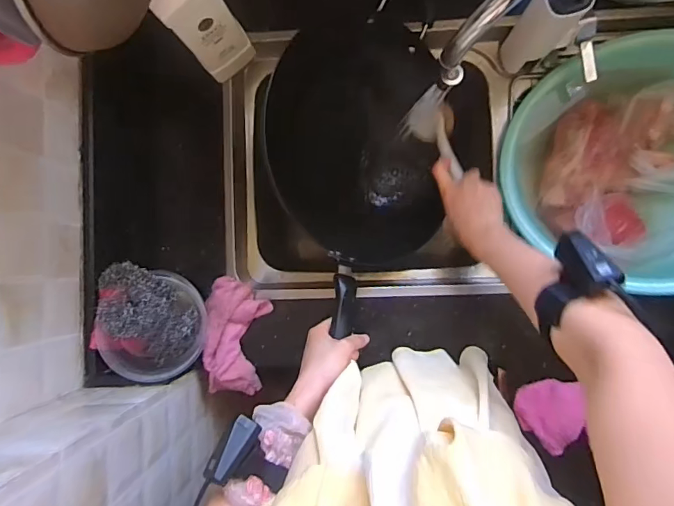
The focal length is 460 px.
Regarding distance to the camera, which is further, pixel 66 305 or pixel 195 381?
pixel 195 381

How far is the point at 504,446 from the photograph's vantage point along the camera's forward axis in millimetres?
361

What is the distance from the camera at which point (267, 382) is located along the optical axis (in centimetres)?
74.8

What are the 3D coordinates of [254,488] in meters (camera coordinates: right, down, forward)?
(-0.086, 0.245, 0.485)

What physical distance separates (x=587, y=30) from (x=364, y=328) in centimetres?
53.1

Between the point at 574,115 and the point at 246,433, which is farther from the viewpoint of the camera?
the point at 574,115

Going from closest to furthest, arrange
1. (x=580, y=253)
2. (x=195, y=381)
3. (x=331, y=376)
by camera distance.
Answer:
(x=580, y=253)
(x=331, y=376)
(x=195, y=381)

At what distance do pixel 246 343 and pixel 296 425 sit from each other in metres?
0.235

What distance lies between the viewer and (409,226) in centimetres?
81.6

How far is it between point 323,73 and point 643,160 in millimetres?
513

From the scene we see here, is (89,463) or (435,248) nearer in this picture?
(89,463)

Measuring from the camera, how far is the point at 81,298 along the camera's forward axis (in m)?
0.635

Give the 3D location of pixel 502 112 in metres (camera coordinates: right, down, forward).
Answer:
(0.267, -0.227, 0.745)

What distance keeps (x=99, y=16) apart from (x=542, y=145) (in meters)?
0.663

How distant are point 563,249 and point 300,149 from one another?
450mm

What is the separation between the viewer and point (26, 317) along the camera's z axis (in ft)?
1.749

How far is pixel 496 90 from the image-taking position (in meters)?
0.749

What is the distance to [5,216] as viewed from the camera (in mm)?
513

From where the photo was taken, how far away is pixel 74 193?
0.627 m

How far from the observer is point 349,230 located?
82.1 cm

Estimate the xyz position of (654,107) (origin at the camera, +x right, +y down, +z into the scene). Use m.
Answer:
(0.465, -0.213, 0.677)

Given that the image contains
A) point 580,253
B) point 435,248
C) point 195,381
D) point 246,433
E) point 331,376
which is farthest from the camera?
point 435,248

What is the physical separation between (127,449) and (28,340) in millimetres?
171
